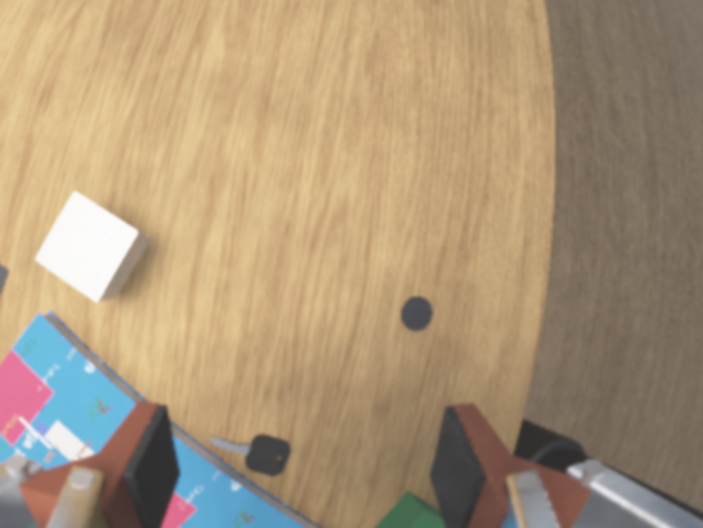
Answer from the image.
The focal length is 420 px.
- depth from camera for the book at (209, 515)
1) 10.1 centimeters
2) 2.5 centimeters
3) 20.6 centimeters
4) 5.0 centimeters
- 3
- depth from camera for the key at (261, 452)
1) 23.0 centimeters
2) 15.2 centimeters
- 1
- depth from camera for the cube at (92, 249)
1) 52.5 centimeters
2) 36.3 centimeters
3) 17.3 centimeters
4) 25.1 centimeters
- 3
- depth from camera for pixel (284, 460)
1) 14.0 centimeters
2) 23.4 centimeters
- 2
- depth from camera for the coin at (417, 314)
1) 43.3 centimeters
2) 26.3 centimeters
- 2
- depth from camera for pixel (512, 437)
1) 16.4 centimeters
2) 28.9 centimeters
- 2
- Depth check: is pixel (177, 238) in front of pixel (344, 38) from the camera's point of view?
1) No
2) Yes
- 2
